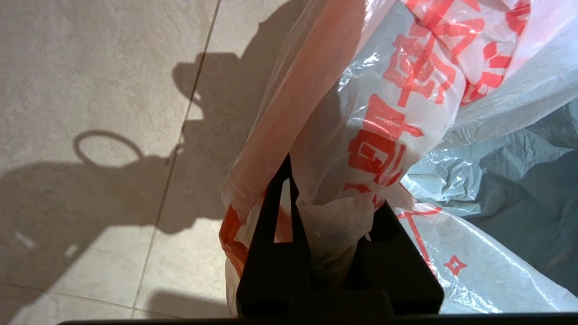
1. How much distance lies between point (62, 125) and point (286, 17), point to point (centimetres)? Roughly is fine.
about 28 cm
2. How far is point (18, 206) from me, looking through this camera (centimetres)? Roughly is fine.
about 33 cm
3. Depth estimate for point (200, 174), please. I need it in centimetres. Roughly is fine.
about 36 cm
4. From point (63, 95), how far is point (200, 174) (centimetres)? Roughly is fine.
about 17 cm
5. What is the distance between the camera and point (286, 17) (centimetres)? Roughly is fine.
about 34 cm
